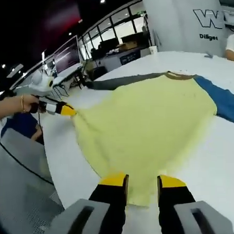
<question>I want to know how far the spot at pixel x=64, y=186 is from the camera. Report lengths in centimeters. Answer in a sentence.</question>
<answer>The camera is separated from the spot at pixel x=64, y=186 by 18.3 centimeters.</answer>
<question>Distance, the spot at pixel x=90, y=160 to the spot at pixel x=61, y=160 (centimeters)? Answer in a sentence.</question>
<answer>From the spot at pixel x=90, y=160 to the spot at pixel x=61, y=160 it is 9.6 centimeters.</answer>
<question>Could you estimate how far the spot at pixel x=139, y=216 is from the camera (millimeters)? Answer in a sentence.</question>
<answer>The spot at pixel x=139, y=216 lies at roughly 110 millimeters from the camera.</answer>
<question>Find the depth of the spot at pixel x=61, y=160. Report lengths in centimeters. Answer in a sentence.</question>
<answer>The camera sees the spot at pixel x=61, y=160 at a depth of 24.6 centimeters.</answer>
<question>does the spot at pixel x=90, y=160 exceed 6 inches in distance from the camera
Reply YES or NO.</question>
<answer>YES.</answer>
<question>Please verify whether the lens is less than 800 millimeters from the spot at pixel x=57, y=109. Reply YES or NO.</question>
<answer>YES.</answer>
